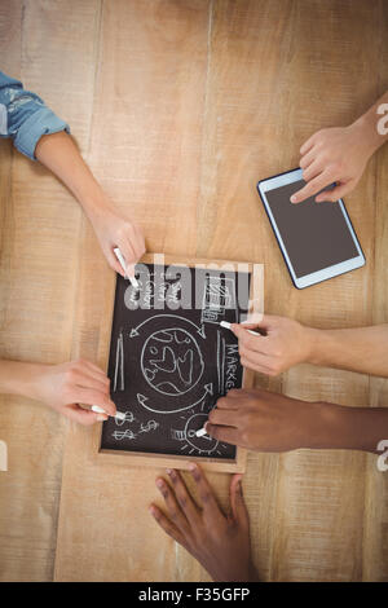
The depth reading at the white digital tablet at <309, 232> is 119 centimetres.
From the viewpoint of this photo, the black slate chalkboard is 116 centimetres away.
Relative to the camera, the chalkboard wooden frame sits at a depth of 115 centimetres.
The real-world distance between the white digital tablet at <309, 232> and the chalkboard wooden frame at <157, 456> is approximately 47 centimetres.
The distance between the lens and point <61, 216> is 120 centimetres.
